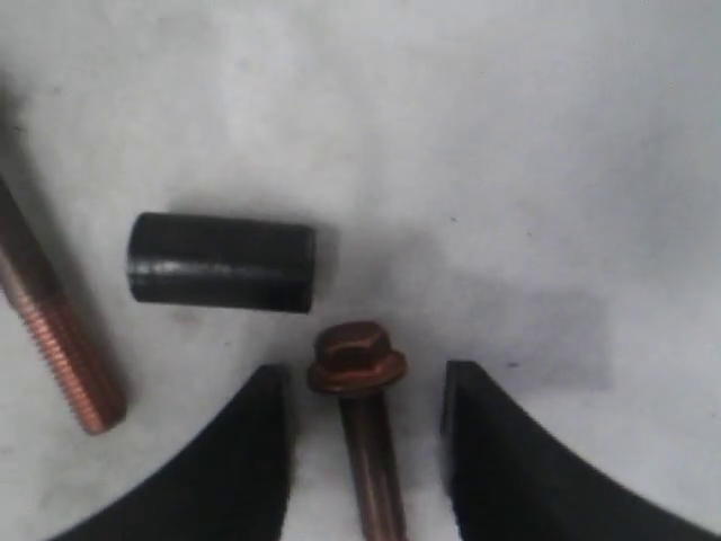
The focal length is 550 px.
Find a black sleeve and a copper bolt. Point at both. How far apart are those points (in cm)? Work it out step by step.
Black sleeve: pixel (219, 264), depth ≈ 9.9 cm
Copper bolt: pixel (375, 469), depth ≈ 11.2 cm
Offset across the image ≈ 5.0 cm
Depth offset = 11.2 − 9.9 = 1.3 cm
Total distance = √(offset across the image² + depth offset²) = √(5.0² + 1.3²) = 5.2 cm
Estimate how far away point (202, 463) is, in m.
0.078
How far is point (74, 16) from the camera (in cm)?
10.9
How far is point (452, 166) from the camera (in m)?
0.119
